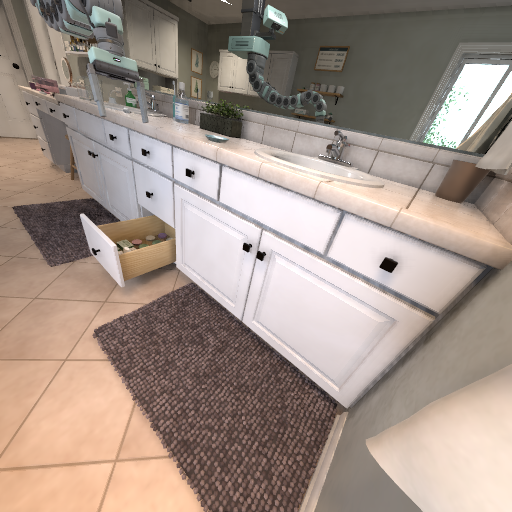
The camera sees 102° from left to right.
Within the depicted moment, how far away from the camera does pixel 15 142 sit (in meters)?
3.05

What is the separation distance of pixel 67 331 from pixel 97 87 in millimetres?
948

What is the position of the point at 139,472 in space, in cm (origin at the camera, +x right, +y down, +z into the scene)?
(-34.2, 63.6, 60.5)

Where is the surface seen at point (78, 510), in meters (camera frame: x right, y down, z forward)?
(-0.458, 0.657, 0.533)

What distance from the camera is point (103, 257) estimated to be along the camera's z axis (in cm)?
106.0

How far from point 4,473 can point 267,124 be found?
1617 mm

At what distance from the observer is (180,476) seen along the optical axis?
614 mm

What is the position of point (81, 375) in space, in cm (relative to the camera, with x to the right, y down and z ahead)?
(-65.9, 45.1, 77.9)

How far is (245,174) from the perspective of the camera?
705 millimetres

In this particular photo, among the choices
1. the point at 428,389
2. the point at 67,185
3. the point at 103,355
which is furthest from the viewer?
the point at 67,185

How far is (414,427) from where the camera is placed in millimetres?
188

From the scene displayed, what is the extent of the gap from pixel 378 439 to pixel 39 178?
325.3cm

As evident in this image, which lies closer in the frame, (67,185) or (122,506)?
(122,506)

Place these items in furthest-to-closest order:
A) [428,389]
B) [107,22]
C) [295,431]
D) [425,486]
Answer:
[295,431] → [107,22] → [428,389] → [425,486]

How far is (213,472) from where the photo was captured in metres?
0.63

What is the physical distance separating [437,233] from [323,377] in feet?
2.09

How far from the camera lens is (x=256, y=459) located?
0.67 meters

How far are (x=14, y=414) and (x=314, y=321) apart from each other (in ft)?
3.33

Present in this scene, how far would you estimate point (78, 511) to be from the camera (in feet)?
1.74

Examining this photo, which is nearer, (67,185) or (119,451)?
(119,451)

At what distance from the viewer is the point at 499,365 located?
0.897 ft

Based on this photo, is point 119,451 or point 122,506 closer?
point 122,506

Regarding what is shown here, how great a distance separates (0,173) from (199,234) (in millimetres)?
2673
